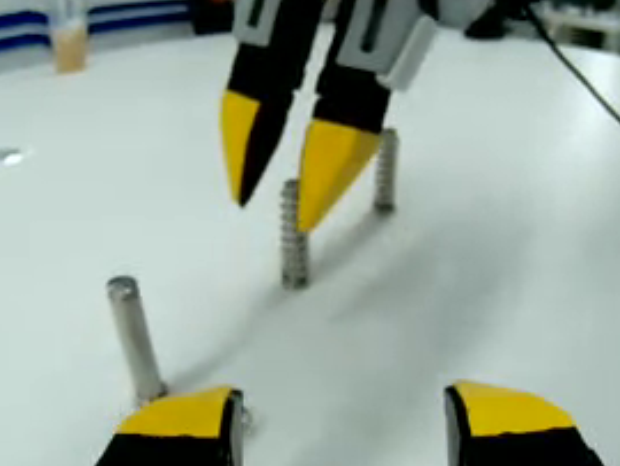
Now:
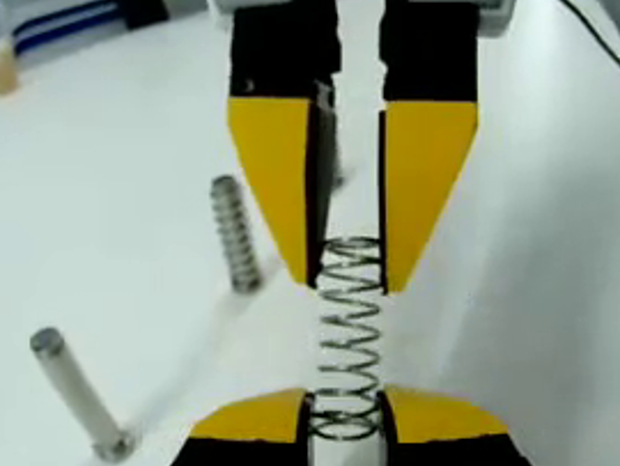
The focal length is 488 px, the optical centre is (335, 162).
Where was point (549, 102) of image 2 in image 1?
[592, 165]
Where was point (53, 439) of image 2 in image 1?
[89, 383]
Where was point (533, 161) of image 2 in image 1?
[568, 216]
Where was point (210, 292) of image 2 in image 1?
[254, 280]
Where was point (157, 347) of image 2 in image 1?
[201, 319]
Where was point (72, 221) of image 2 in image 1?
[131, 198]
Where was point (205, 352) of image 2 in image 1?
[246, 330]
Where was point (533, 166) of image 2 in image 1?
[567, 220]
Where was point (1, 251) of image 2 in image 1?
[57, 212]
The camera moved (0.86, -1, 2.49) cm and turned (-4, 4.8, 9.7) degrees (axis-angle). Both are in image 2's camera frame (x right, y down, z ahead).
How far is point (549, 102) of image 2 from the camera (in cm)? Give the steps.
Match in image 1: (592, 165)
Lens distortion: too large to triangulate
Depth ≈ 42.5 cm
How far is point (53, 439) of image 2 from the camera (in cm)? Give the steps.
Match in image 1: (89, 383)
Lens distortion: too large to triangulate
Depth ≈ 14.5 cm
